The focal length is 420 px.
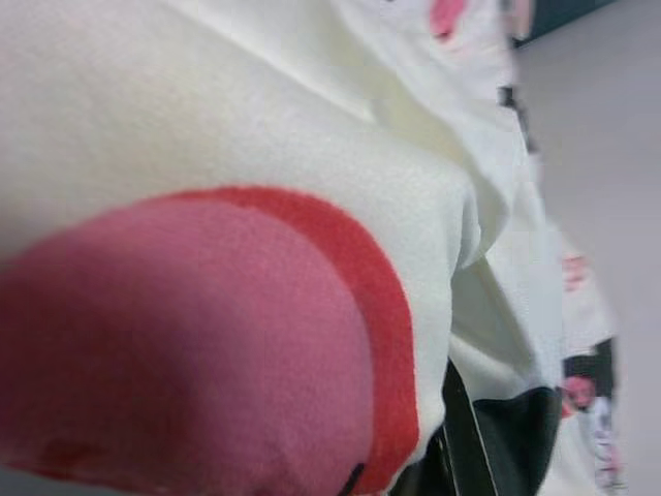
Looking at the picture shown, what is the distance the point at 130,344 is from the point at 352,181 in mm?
52

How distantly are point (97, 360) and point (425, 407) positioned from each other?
2.33 inches

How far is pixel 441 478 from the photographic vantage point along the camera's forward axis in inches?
2.45

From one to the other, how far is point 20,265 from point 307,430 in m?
0.059

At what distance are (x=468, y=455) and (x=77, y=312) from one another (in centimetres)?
7.2

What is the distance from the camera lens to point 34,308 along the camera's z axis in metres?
0.074

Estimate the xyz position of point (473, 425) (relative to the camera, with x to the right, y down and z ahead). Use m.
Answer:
(0.022, 0.028, 0.068)

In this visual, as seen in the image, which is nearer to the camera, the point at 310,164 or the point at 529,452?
the point at 310,164

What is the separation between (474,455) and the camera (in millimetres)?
64

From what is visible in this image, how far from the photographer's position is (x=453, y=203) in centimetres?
7.3

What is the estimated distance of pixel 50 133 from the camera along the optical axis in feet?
0.270

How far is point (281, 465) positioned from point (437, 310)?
3.4 cm

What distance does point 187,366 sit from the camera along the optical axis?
0.078m

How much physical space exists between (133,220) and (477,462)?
0.075 meters

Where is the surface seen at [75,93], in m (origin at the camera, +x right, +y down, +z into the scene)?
(-0.050, -0.030, 0.082)

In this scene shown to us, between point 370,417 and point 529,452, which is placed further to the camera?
point 529,452

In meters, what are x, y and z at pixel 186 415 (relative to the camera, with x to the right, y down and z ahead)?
(-0.026, 0.030, 0.075)

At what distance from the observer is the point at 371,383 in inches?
2.46

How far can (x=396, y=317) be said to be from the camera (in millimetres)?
60

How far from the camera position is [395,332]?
2.39 inches
